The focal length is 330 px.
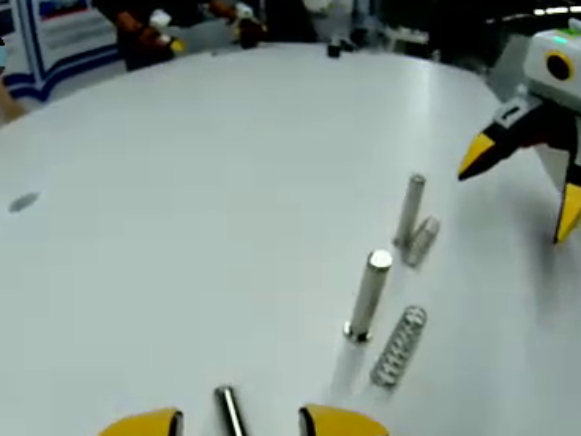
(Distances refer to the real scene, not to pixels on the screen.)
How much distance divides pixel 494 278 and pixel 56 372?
312 mm

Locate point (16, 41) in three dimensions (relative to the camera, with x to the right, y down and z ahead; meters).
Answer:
(-1.518, -1.119, 1.275)

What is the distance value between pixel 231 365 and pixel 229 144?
0.980ft

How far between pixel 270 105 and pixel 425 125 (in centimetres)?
26.3

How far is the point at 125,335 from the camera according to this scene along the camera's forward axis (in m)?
0.173

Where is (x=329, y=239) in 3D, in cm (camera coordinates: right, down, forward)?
(3.0, 1.6, 25.6)

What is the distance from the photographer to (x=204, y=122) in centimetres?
48.1

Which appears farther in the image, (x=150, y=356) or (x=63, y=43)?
(x=63, y=43)

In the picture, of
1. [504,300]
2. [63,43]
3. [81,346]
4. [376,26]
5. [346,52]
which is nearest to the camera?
[81,346]

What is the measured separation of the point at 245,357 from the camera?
16.9 centimetres

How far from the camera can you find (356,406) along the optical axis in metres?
0.148

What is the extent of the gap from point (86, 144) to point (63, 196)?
0.167 m

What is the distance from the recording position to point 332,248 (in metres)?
0.247

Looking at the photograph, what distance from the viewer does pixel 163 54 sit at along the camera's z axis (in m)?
1.225

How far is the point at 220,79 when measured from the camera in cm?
75.9

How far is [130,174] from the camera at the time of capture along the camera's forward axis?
0.341 m

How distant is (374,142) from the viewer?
1.397ft

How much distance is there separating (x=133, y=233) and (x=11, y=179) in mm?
287

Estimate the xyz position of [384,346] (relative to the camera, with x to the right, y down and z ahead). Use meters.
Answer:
(0.056, 0.072, 0.178)

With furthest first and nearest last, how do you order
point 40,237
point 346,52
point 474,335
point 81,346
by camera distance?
point 346,52 > point 40,237 > point 474,335 > point 81,346

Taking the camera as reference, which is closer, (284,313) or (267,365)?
(267,365)

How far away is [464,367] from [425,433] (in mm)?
51

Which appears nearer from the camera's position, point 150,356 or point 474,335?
point 150,356
